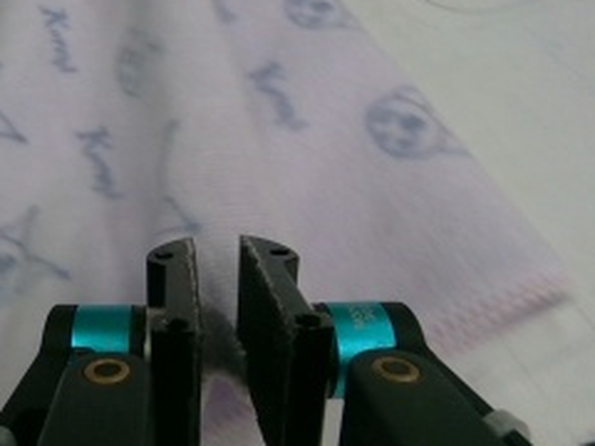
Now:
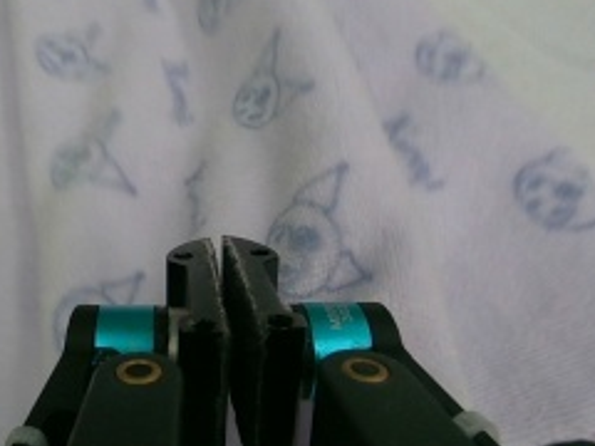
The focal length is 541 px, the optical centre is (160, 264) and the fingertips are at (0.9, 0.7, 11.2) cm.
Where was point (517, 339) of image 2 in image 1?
[368, 261]
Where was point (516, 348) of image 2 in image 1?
[366, 269]
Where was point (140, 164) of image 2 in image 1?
[28, 120]
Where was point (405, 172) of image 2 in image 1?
[270, 115]
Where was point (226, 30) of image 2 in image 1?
out of view
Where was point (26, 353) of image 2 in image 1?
out of view
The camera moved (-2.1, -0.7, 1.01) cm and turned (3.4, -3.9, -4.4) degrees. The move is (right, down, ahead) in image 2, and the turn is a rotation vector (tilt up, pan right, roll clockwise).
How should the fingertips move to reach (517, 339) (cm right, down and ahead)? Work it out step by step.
In image 1: (368, 261)
Lens distortion: small
Corrected for the turn = (368, 261) rotated by (-3.4, 3.9, 4.4) degrees = (410, 311)
Shift in x = 410 - 517 = -107 px
Pixels from centre = 410 - 160 = 250 px
Depth = (focal length * move right - pixels from centre * move ahead) / shift = (541 * (-2.1) - 250 * 1.01) / (-107) = (-1136.1 - 252.5) / (-107) = -1388.6 / (-107) = 13.0 cm
Right of the camera = (x - centre x) * depth / focal length = (517 - 160) * 13.0 / 541 = 8.6 cm
Down from the camera = (y - centre y) * depth / focal length = (339 - 264) * 13.0 / 541 = 1.8 cm
From the fingertips = (right, down, depth) - fingertips = (8.6, 1.8, 13.0) - (0.9, 0.7, 11.2) = (7.7, 1.1, 1.8) cm
Would the fingertips close on that exact spot? no
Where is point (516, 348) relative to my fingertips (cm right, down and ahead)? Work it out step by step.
In image 1: (366, 269)
Lens distortion: small
Corrected for the turn = (366, 269) rotated by (-3.4, 3.9, 4.4) degrees = (408, 320)
Shift in x = 408 - 516 = -108 px
Pixels from centre = 408 - 160 = 248 px
Depth = (focal length * move right - pixels from centre * move ahead) / shift = (541 * (-2.1) - 248 * 1.01) / (-108) = (-1136.1 - 250.48) / (-108) = -1386.58 / (-108) = 12.8 cm
Right of the camera = (x - centre x) * depth / focal length = (516 - 160) * 12.8 / 541 = 8.4 cm
Down from the camera = (y - centre y) * depth / focal length = (348 - 264) * 12.8 / 541 = 2.0 cm
From the fingertips = (right, down, depth) - fingertips = (8.4, 2.0, 12.8) - (0.9, 0.7, 11.2) = (7.5, 1.3, 1.6) cm
Would the fingertips close on that exact spot? no
